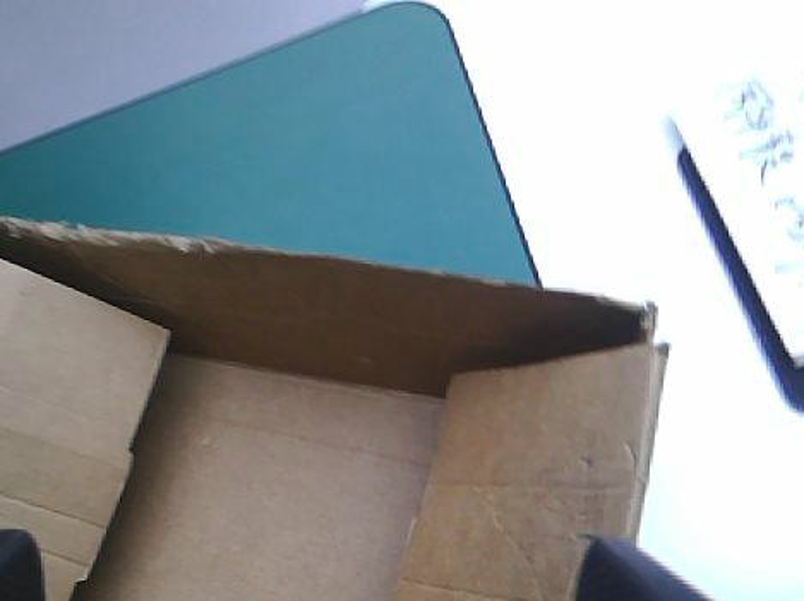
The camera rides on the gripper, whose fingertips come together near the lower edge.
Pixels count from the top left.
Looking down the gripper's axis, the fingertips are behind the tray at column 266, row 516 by 24 cm.
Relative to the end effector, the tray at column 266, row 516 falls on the left.
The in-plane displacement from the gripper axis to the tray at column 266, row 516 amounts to 2 cm to the left and 13 cm down.
